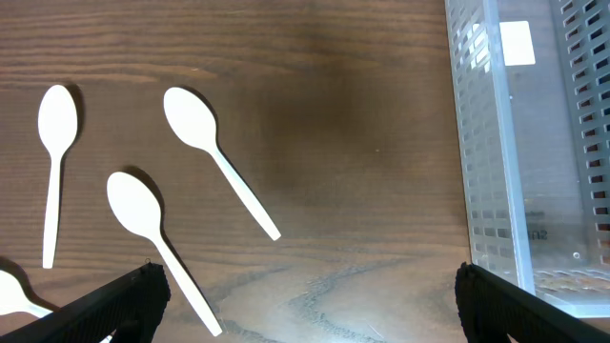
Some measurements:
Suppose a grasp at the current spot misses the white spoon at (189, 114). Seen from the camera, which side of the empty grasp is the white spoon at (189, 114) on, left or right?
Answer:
left
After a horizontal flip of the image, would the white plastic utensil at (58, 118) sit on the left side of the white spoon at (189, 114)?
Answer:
no
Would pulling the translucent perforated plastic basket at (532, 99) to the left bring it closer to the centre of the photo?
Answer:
yes
